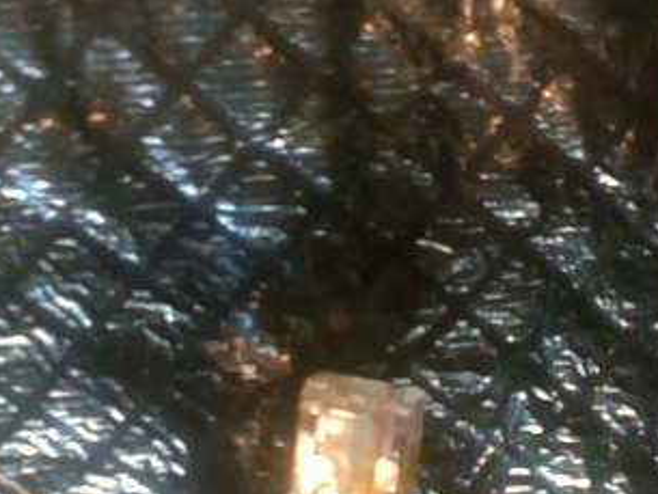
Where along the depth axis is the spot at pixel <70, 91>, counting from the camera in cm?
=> 11.8 centimeters
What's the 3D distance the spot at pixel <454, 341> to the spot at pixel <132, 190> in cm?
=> 3.6 centimeters
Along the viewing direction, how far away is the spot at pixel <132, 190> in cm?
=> 12.2 centimeters
